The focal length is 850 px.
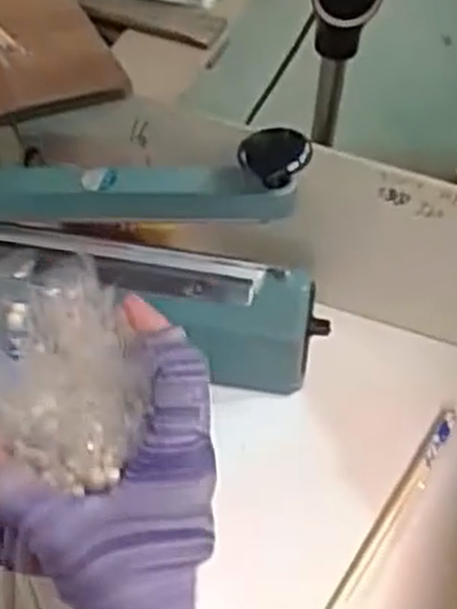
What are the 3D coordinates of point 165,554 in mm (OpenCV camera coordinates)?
(-25, 99, 325)

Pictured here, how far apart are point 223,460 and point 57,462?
280mm

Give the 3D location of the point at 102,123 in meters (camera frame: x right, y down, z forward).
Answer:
(-0.093, -0.131, 0.669)

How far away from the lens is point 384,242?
657 millimetres

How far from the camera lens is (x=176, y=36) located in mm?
1555

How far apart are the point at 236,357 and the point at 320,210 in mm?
130

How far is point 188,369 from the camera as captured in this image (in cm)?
34.2

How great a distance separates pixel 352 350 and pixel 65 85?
287mm

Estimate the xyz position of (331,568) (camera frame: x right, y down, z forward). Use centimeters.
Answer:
(7.0, 17.9, 55.4)

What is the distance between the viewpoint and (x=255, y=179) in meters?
0.546

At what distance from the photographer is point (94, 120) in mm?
669

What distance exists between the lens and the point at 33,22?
2.203 ft

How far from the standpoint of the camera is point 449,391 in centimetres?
65.2

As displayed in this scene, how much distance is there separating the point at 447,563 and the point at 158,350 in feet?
1.059

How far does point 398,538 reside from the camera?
0.572 meters

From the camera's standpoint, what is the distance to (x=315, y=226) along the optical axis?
678 mm

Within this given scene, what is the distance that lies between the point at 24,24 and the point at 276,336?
29.4 centimetres
